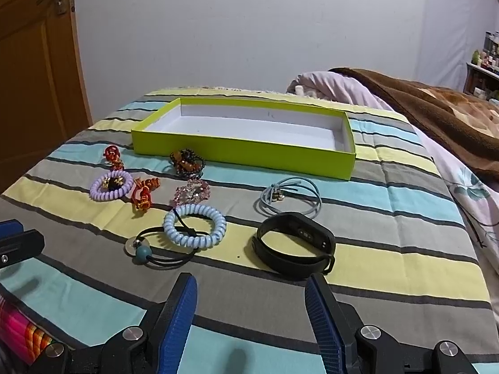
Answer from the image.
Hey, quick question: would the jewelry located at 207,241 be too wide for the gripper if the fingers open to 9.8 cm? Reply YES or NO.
NO

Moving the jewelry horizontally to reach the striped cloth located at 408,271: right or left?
right

